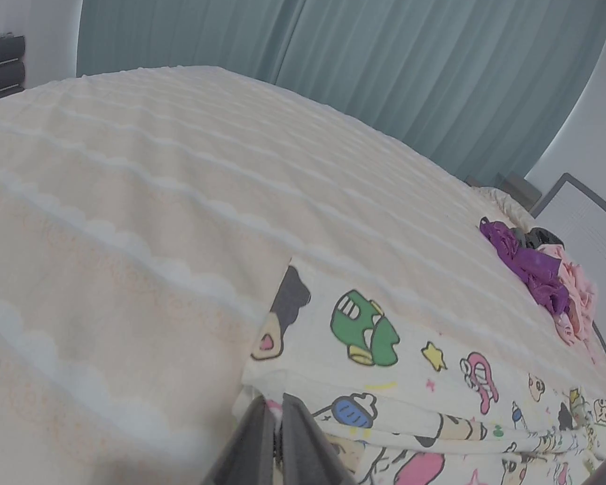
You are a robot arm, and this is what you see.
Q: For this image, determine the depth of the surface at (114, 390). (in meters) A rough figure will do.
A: The surface at (114, 390) has a depth from the camera of 0.07 m.
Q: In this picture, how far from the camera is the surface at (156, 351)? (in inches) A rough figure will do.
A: The camera is separated from the surface at (156, 351) by 3 in.
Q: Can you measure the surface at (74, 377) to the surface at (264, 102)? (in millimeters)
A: From the surface at (74, 377) to the surface at (264, 102) it is 665 mm.
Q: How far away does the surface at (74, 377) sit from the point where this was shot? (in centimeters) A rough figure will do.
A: From where the picture was taken, the surface at (74, 377) is about 6 cm away.
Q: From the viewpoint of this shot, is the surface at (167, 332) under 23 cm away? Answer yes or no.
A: Yes
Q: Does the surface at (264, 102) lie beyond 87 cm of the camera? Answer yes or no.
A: No
